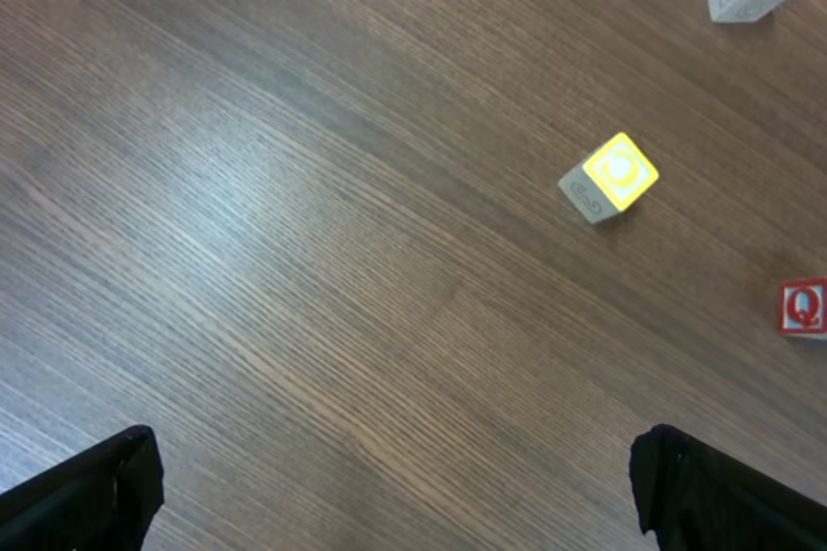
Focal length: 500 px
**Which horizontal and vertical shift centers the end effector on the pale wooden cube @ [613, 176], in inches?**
Right by 4.0in and up by 0.4in.

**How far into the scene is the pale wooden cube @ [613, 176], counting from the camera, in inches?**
Approximately 9.5in.

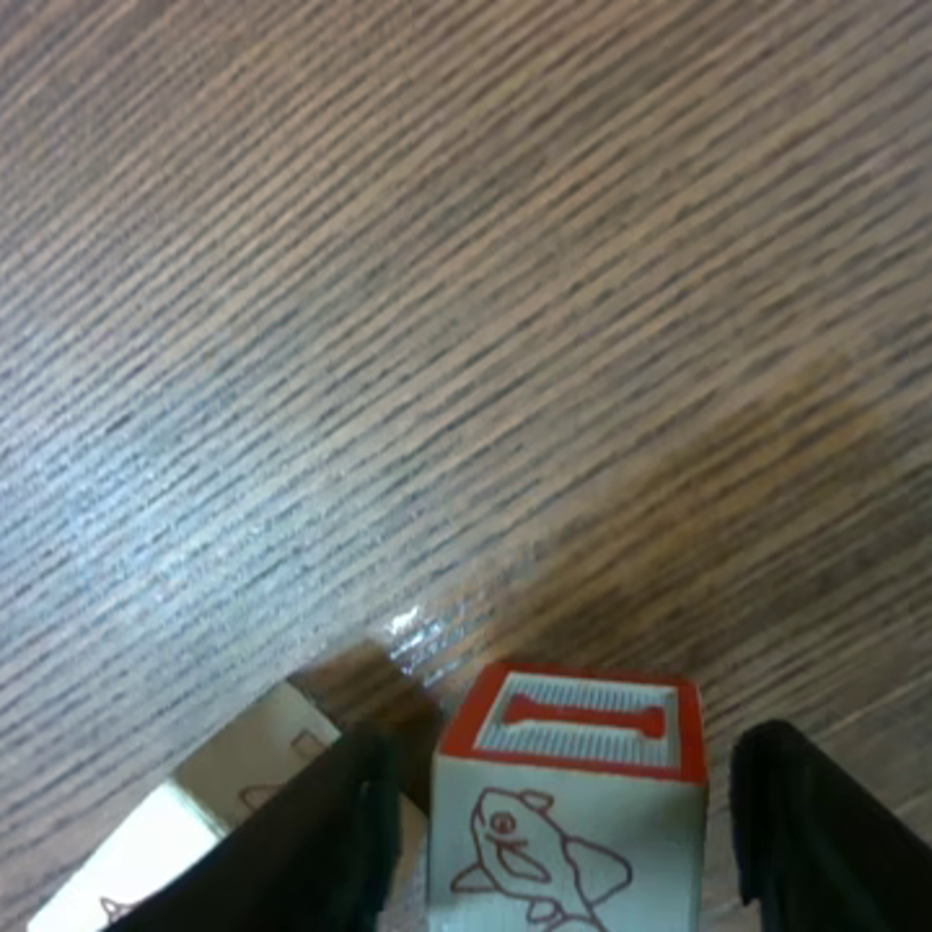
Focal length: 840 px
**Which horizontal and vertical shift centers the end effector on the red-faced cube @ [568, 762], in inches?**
Left by 0.0in and up by 0.2in.

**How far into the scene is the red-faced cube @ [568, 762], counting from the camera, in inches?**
Approximately 3.5in.

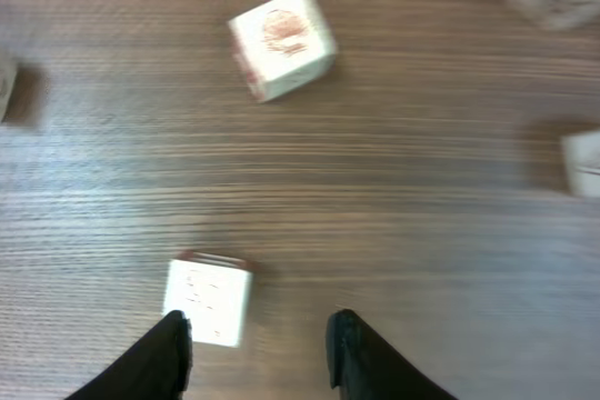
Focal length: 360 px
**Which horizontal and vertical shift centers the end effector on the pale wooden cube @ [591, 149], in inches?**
Right by 6.0in and up by 0.8in.

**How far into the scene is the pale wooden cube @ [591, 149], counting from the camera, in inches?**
Approximately 6.5in.

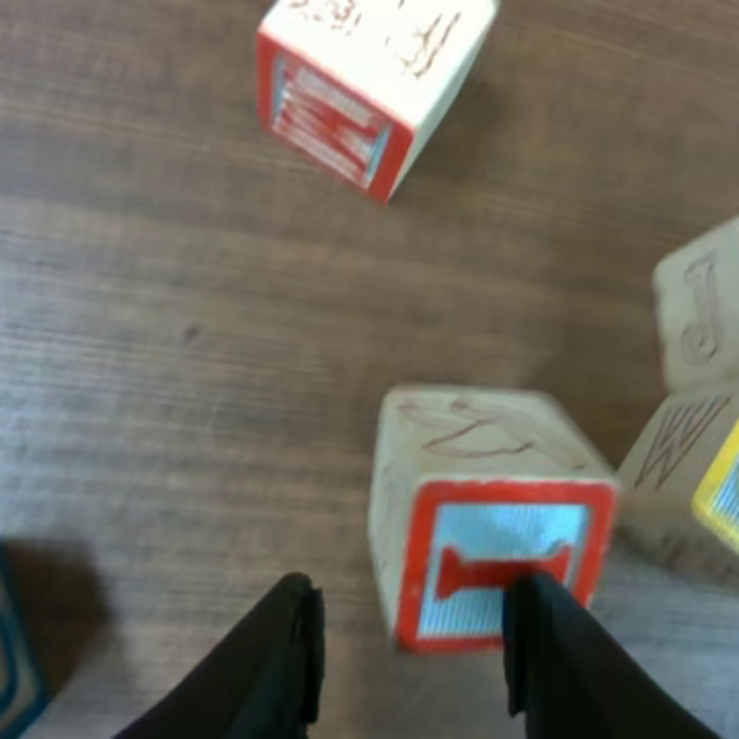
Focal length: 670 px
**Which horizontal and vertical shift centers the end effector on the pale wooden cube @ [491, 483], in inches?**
Right by 0.4in and up by 0.9in.

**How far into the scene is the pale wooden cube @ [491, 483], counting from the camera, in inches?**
Approximately 3.3in.

